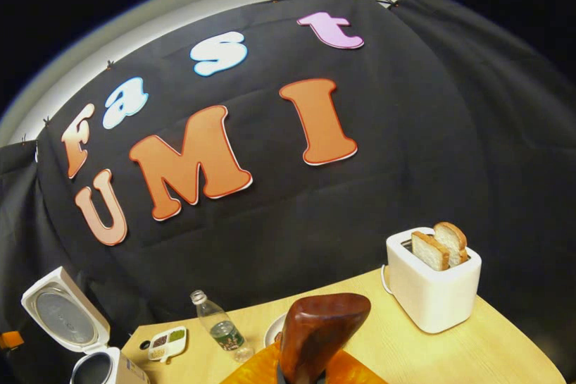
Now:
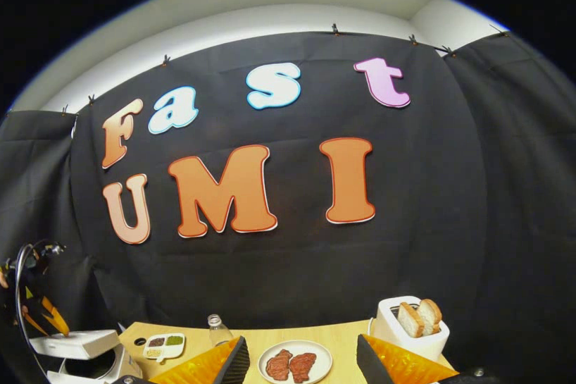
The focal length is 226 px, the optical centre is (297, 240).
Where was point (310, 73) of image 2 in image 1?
[253, 35]
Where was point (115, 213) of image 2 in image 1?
[91, 218]
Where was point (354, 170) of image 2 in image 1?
[322, 108]
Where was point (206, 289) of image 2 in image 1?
[199, 272]
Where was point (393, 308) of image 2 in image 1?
[406, 243]
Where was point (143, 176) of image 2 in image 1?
[107, 171]
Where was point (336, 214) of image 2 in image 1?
[315, 155]
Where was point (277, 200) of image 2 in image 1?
[246, 155]
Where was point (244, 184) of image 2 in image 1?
[208, 147]
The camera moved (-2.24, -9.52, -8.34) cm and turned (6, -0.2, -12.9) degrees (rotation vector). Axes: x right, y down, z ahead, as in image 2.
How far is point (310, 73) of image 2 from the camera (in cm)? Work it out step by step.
Match in image 1: (253, 35)
Lens distortion: too large to triangulate
Depth ≈ 59.6 cm
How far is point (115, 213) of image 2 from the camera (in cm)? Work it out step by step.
Match in image 1: (91, 218)
Lens distortion: too large to triangulate
Depth ≈ 74.7 cm
